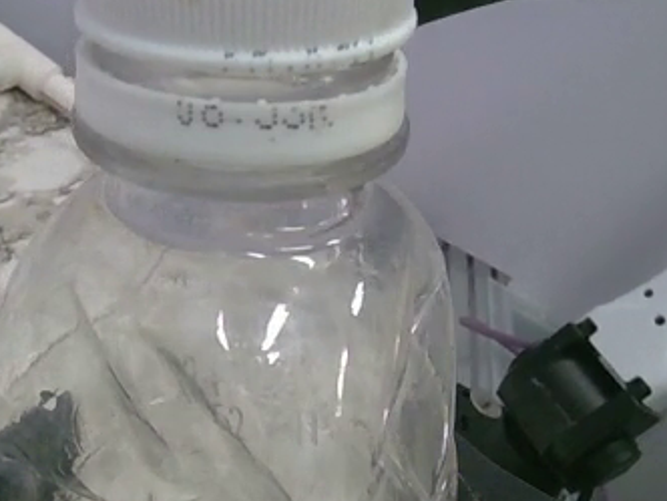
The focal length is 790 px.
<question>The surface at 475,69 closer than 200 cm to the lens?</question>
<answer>Yes.</answer>
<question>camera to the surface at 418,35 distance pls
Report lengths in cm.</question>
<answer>Maybe 71 cm.</answer>
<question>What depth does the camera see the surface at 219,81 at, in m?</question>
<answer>I'd say 0.06 m.</answer>
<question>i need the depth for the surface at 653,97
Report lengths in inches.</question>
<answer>Approximately 28 in.</answer>
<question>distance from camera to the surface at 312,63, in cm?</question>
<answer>It's 6 cm away.</answer>
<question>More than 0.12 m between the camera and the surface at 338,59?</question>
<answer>No.</answer>
